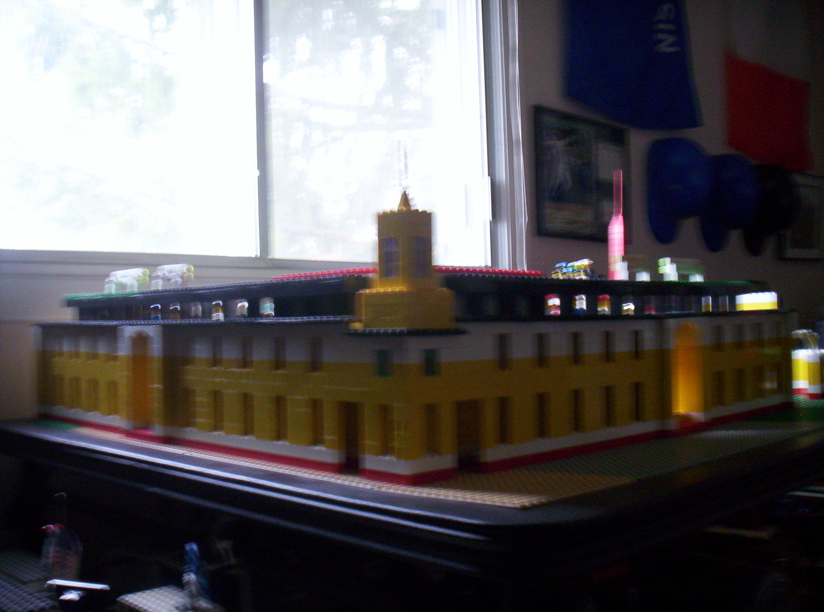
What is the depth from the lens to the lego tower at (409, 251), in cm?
65.6
